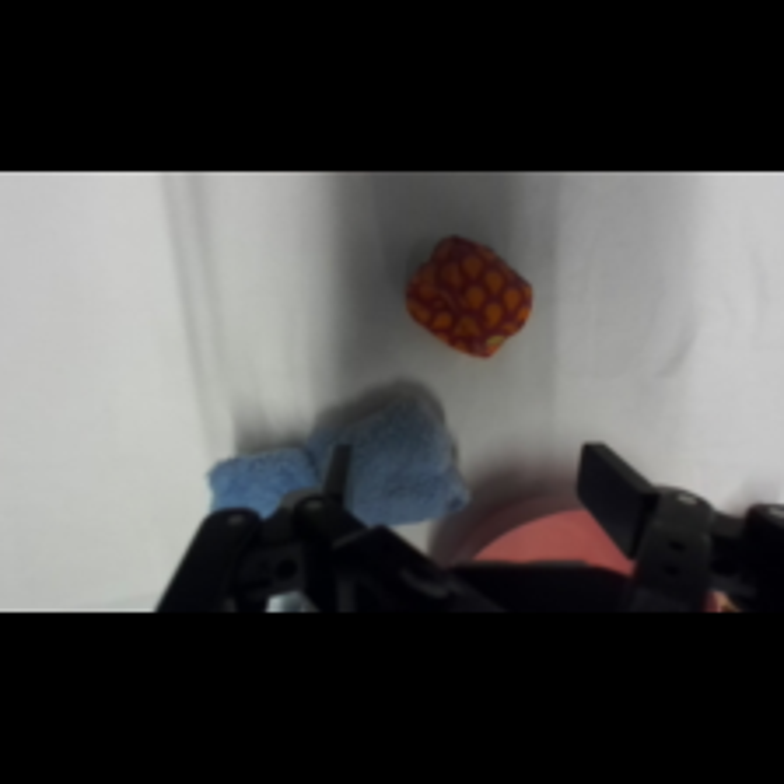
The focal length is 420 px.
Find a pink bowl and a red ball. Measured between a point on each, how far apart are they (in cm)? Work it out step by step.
Pink bowl: pixel (544, 533), depth ≈ 31.2 cm
Red ball: pixel (470, 295), depth ≈ 23.0 cm
Difference across the image ≈ 17.1 cm
Depth difference = 31.2 - 23.0 = 8.2 cm
Total distance = sqrt(difference across the image^2 + depth difference^2) = sqrt(17.1^2 + 8.2^2) = 19.0 cm
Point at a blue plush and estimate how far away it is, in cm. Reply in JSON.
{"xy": [376, 463], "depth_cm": 25.4}
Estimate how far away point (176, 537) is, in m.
0.320
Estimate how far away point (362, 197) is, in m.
0.267
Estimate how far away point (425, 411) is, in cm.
26.9
